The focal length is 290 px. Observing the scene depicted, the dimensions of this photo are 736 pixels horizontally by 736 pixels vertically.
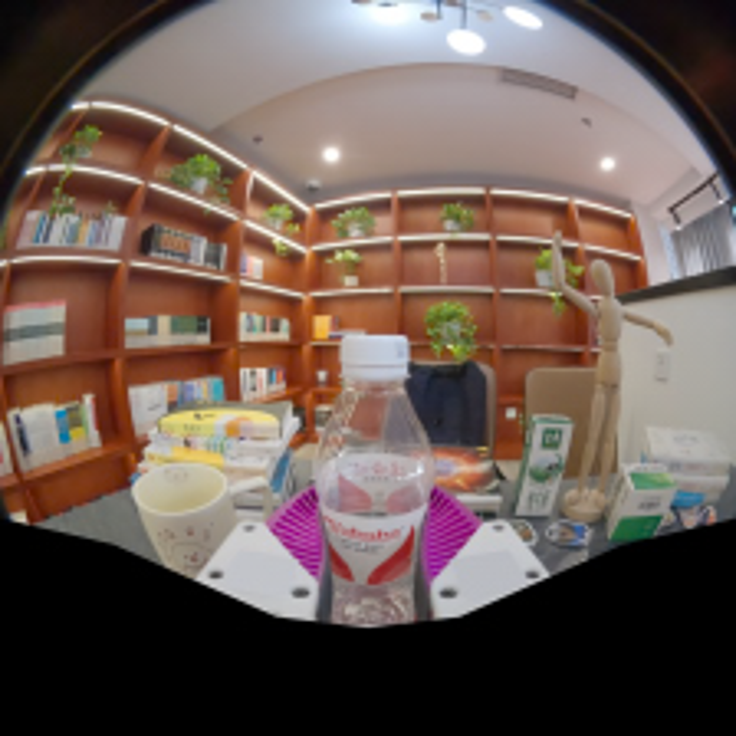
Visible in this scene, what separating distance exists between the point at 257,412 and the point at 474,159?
2331 millimetres

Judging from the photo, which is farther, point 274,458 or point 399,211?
point 399,211

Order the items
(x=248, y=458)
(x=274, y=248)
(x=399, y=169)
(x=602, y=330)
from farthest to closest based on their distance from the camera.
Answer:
(x=274, y=248) → (x=399, y=169) → (x=248, y=458) → (x=602, y=330)

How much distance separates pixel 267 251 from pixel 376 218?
999 mm

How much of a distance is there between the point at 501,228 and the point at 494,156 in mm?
652

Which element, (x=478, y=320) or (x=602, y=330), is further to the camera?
(x=478, y=320)

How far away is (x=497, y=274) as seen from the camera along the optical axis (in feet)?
6.484

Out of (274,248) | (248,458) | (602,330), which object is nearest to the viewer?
(602,330)

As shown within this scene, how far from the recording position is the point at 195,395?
1456 mm

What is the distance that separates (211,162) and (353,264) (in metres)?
1.484

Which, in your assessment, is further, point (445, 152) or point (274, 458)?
point (445, 152)

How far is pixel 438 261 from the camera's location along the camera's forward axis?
2.220 meters

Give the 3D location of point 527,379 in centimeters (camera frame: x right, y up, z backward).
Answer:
(53.2, -4.2, -86.3)

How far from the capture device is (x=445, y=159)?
1.751 meters

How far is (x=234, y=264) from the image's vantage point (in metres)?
1.619

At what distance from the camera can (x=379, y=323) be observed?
2.441 m

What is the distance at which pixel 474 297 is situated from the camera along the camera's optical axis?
215.6cm

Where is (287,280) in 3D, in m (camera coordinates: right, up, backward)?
(-0.751, 0.795, -2.501)

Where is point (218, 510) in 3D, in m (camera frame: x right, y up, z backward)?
(-0.108, -0.103, -0.166)

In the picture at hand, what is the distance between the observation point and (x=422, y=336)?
91.33 inches

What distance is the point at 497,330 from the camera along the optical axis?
202.5cm

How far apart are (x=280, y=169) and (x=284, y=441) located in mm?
2419

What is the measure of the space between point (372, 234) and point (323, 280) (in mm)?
621
